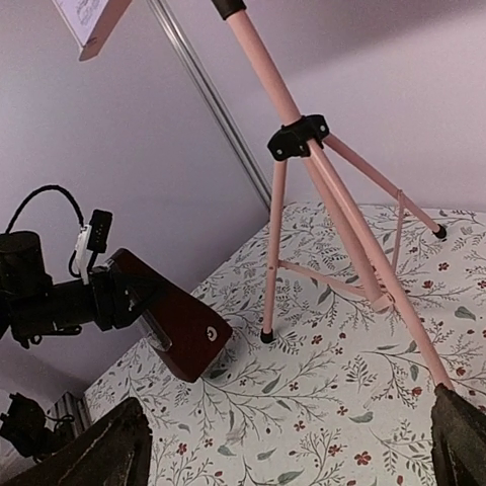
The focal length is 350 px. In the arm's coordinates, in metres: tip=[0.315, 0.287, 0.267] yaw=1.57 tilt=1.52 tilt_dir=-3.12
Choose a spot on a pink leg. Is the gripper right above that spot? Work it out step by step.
Pink leg: pixel (279, 166)
Going straight down, the gripper lands: below the picture
Error right in the picture ≈ -0.007 m
Error up in the picture ≈ 0.274 m
Picture right, in the arm's axes = (cos(yaw), sin(yaw)) = (cos(1.57), sin(1.57)) = (0.001, 1.000)
Picture up, in the arm's axes = (-sin(yaw), cos(yaw)) = (-1.000, 0.001)
Move = error right * picture right + error up * picture up = -0.007 * (0.001, 1.000) + 0.274 * (-1.000, 0.001) = (-0.274, -0.007) m
New position = tip + move = (0.315, 0.287) + (-0.274, -0.007) = (0.041, 0.280) m
Distance to move = sqrt((-0.274)^2 + (-0.007)^2) = 0.274 m
Lined up (within 0.02 m)? 0.274 >= 0.02, so no
